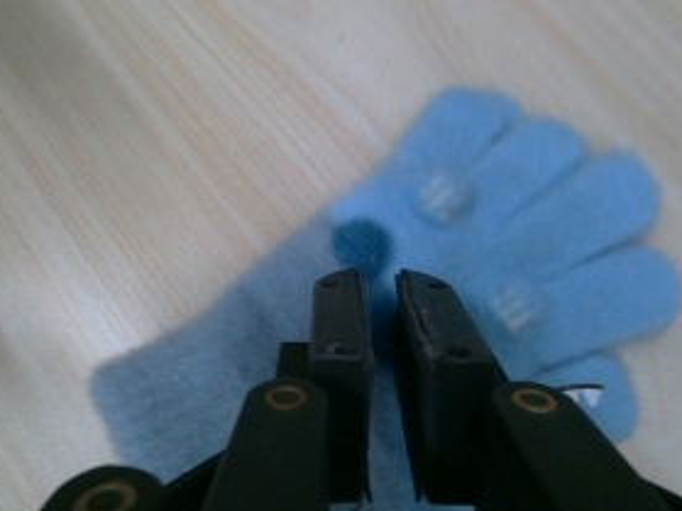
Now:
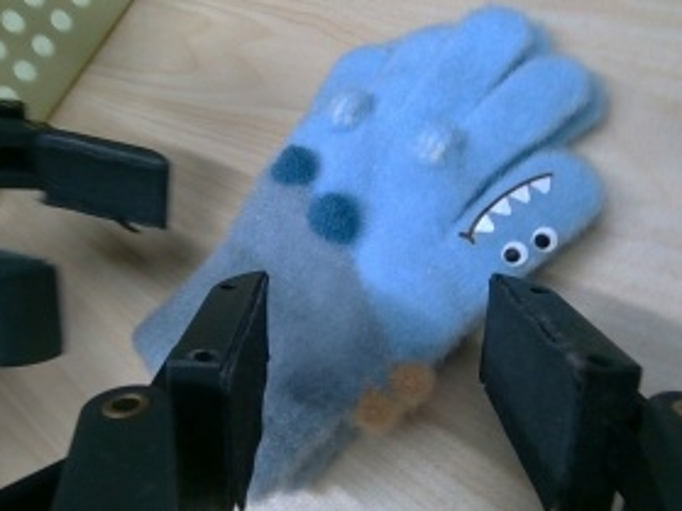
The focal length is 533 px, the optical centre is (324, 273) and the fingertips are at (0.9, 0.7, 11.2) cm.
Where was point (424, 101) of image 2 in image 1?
[525, 237]
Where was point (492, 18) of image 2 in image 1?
[628, 172]
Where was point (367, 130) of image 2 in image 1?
[458, 239]
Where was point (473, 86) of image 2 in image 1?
[578, 246]
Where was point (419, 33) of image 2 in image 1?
[546, 124]
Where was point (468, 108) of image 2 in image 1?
[561, 269]
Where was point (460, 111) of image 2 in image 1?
[553, 269]
